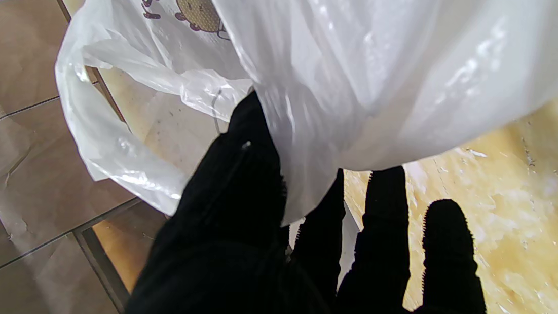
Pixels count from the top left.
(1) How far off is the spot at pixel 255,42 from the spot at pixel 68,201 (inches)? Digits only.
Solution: 21.6
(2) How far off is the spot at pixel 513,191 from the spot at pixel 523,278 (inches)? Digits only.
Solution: 3.3
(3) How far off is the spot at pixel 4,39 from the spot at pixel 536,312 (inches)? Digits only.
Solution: 33.1
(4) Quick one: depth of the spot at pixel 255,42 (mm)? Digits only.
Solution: 79
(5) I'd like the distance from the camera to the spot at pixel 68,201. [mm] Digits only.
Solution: 484
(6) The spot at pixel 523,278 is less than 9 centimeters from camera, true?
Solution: no
